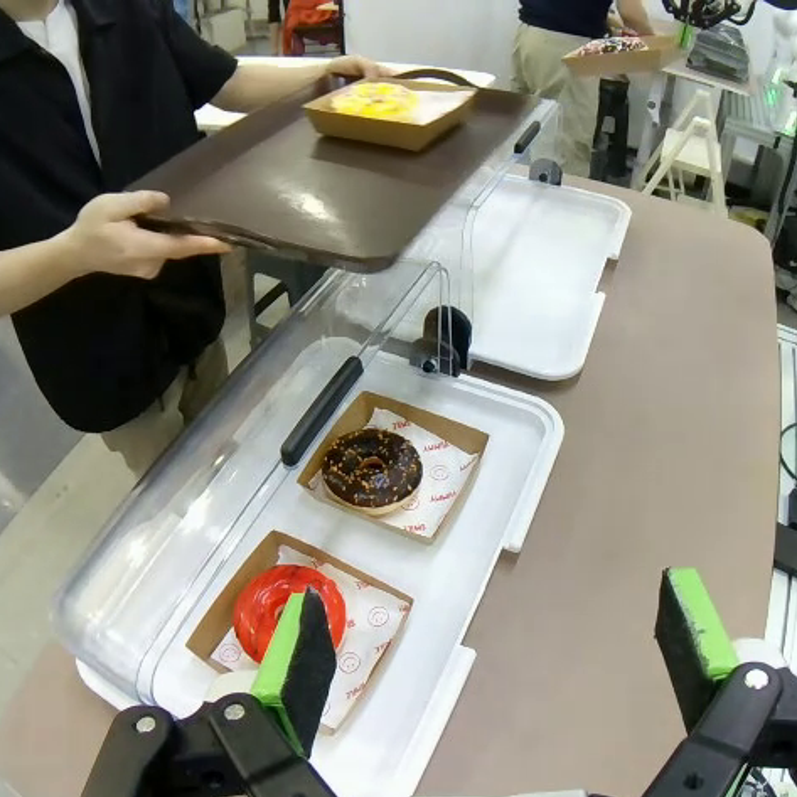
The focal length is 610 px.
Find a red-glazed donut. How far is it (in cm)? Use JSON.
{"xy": [258, 610], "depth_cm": 45.9}
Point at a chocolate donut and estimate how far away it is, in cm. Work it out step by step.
Pixel: (374, 472)
Opposite edges: (329, 448), (415, 491)
Size in the image = sqrt((415 - 329)**2 + (491 - 448)**2) = 96 px
Real size ~ 9.3 cm
Depth = focal length * real size / size in the image = 610 * 9.3 / 96 = 59.1 cm
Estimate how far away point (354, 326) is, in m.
0.489
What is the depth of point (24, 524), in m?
1.506
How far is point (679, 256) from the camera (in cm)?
88.3
